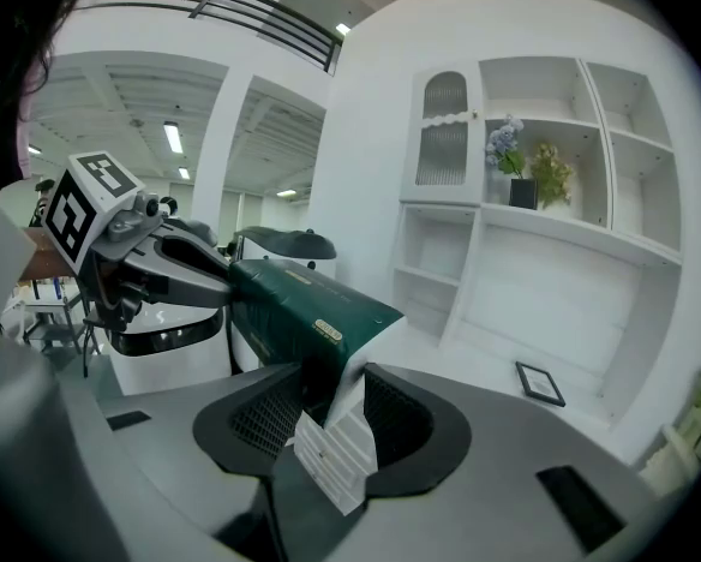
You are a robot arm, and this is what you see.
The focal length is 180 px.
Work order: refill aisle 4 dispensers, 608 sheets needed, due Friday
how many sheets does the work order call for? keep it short 608 sheets
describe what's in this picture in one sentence A wide-angle gripper view of an indoor room, with a second gripper carrying a marker cube on the left and a wall shelf unit with flowers on the right.
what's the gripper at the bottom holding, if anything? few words A green tissue pack
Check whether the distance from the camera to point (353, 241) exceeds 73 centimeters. Yes.
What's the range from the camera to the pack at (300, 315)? Around 11.0 centimeters.
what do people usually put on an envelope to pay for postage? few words A stamp
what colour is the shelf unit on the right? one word White
